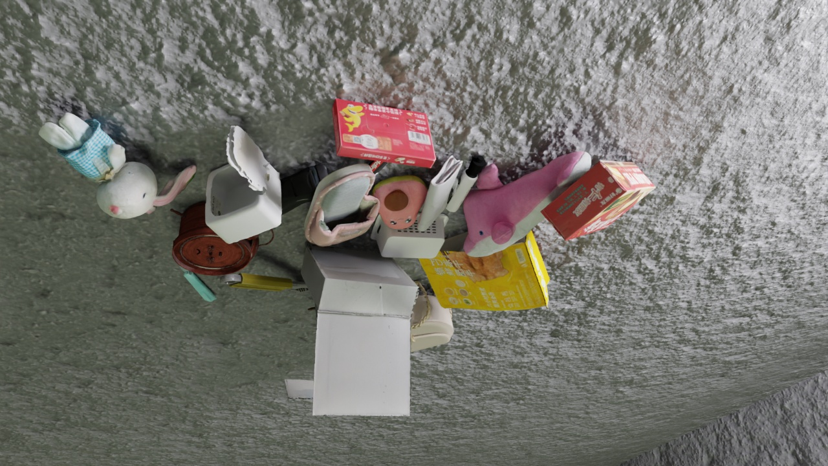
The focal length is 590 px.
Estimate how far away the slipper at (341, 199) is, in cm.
90.5
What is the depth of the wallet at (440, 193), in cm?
93.4
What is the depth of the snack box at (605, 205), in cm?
92.2
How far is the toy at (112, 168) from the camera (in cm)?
77.7
